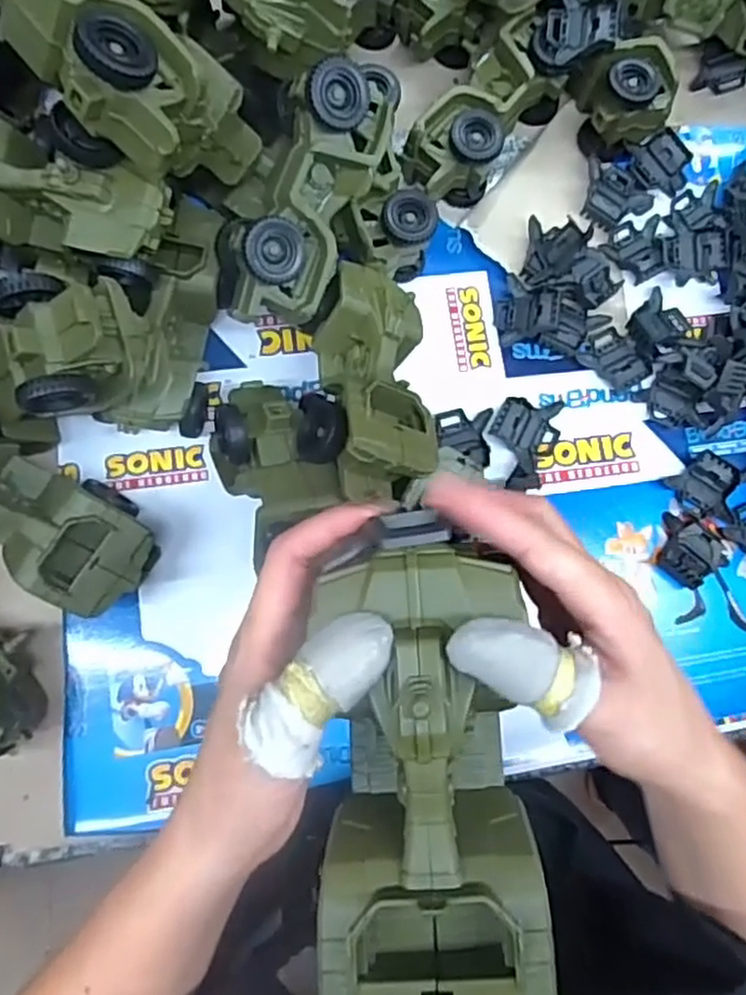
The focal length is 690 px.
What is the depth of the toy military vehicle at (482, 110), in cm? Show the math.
Opposite edges: (537, 18), (404, 163)
True span ≈ 16.8 cm
Apparent span = sqrt((537 - 404)^2 + (163 - 18)^2) = 197 px
Depth = focal length * true span / apparent span = 690 * 16.8 / 197 = 58.8 cm
